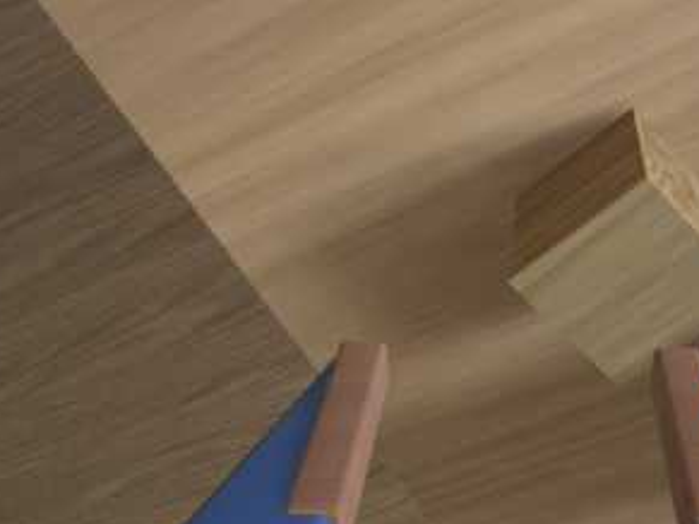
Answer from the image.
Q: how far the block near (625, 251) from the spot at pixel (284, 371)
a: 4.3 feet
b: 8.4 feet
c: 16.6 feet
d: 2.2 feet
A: a: 4.3 feet
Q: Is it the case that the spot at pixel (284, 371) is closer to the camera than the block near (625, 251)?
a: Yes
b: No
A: b: No
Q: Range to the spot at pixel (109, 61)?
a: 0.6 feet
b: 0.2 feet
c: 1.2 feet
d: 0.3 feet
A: a: 0.6 feet
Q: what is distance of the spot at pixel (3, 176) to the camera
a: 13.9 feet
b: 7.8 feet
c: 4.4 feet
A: c: 4.4 feet
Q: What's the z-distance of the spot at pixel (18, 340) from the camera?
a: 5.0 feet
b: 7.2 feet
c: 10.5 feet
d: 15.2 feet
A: a: 5.0 feet
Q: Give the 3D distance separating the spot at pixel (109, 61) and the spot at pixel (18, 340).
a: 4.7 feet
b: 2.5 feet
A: a: 4.7 feet
